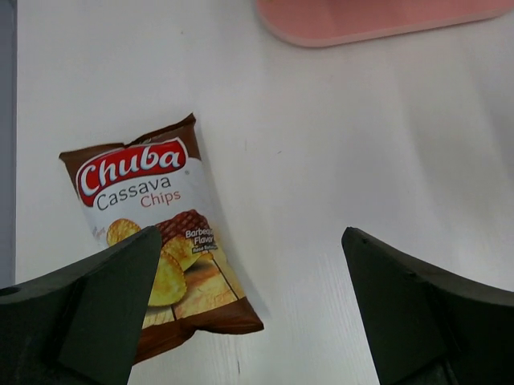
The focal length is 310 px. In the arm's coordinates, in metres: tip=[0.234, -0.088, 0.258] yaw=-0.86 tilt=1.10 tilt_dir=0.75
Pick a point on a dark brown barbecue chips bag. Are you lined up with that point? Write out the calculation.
Dark brown barbecue chips bag: pixel (186, 245)
Spot straight below the gripper: (270, 256)
Offset right in the image ≈ -0.084 m
Offset up in the image ≈ 0.009 m
Image right, in the arm's axes = (cos(yaw), sin(yaw)) = (cos(-0.86), sin(-0.86)) = (0.652, -0.758)
Image up, in the arm's axes = (-sin(yaw), cos(yaw)) = (0.758, 0.652)
Move = offset right × image right + offset up × image up = -0.084 × (0.652, -0.758) + 0.009 × (0.758, 0.652) = (-0.048, 0.070) m
New position = tip + move = (0.234, -0.088) + (-0.048, 0.070) = (0.186, -0.018) m
Distance to move = √((-0.048)² + 0.070²) = 0.085 m
Lined up (within 0.02 m)? 0.085 ≥ 0.02, so no
